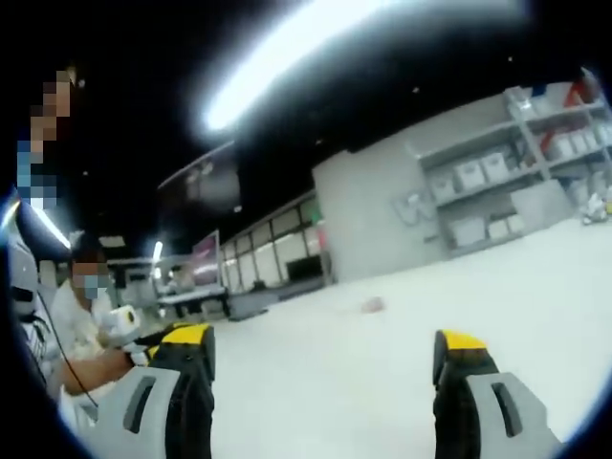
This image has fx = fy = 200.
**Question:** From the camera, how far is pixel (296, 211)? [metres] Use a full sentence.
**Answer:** The range from the camera to pixel (296, 211) is 4.455 metres.

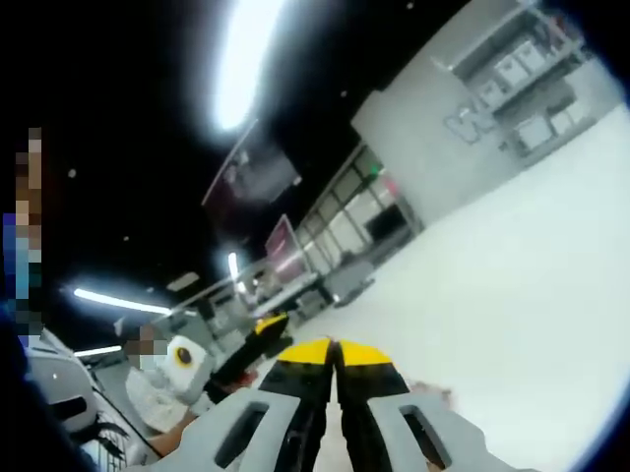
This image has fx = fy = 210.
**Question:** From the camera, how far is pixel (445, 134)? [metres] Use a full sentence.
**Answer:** The range from the camera to pixel (445, 134) is 2.068 metres.

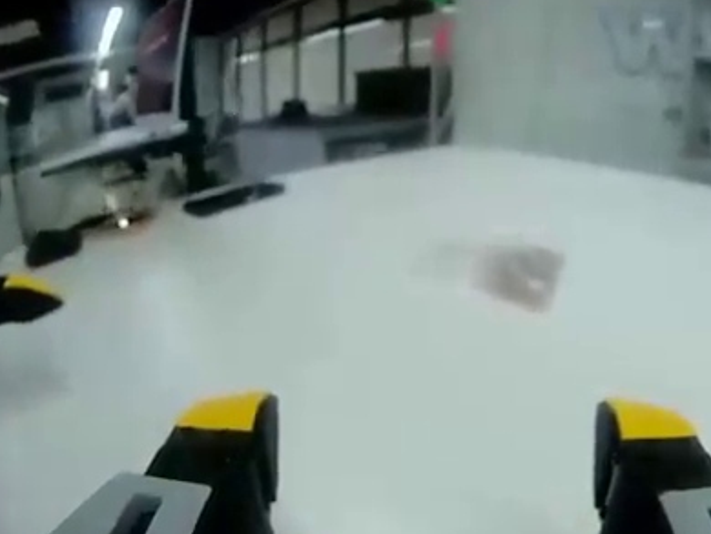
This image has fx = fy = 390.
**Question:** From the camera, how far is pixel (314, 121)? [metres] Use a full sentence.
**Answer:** The range from the camera to pixel (314, 121) is 2.406 metres.

